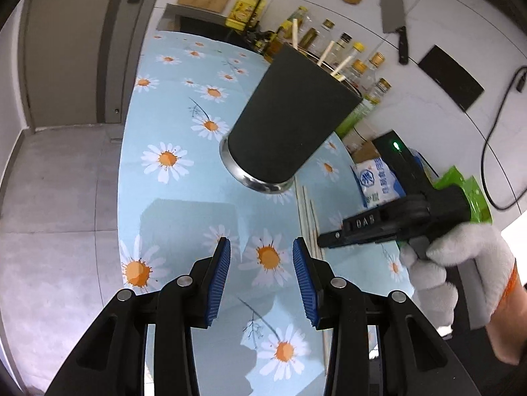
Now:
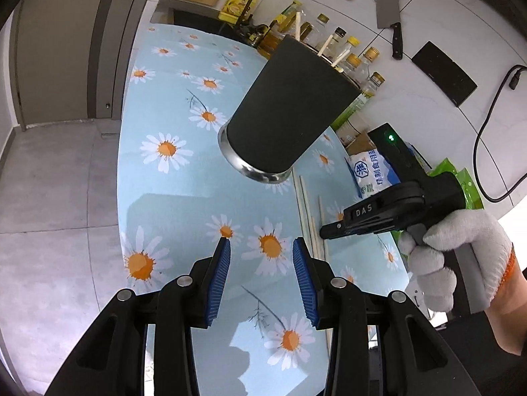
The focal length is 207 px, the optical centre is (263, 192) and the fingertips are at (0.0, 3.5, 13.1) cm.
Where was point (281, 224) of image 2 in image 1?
[281, 235]
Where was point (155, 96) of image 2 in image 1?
[158, 105]
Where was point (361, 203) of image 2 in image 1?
[363, 214]
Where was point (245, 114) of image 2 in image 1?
[246, 123]
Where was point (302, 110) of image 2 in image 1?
[301, 119]
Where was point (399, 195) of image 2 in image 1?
[404, 208]
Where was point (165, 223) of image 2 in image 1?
[163, 233]
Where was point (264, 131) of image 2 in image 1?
[264, 141]
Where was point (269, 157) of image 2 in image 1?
[270, 166]
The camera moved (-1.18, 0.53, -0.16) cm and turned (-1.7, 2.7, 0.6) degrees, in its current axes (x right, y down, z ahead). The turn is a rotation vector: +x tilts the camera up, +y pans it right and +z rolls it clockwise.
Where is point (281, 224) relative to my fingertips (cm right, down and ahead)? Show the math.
Match in image 1: (281, 235)
Lens distortion: small
Without the rotation = (281, 235) rotated by (1.7, -2.7, -0.6) degrees = (272, 228)
Parallax in x = 272 − 281 = -9 px, too small to triangulate
Estimated depth ≈ 24.6 cm
Right of the camera = (x − centre x) × depth ÷ focal length = (281 − 263) × 24.6 ÷ 207 = 2.1 cm
Down from the camera = (y − centre y) × depth ÷ focal length = (224 − 192) × 24.6 ÷ 207 = 3.8 cm
Offset = (right, down, depth) − fingertips = (2.1, 3.8, 24.6) − (0.0, 3.5, 13.1) = (2.1, 0.3, 11.5) cm
Between the fingers? no
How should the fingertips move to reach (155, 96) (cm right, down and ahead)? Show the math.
Match in image 1: (158, 105)
Lens distortion: too large to triangulate
Estimated depth ≈ 25.1 cm
Right of the camera ≈ -15.9 cm
Down from the camera ≈ -14.1 cm
Offset = (right, down, depth) − fingertips = (-15.9, -14.1, 25.1) − (0.0, 3.5, 13.1) = (-15.9, -17.6, 12.0) cm
Between the fingers? no
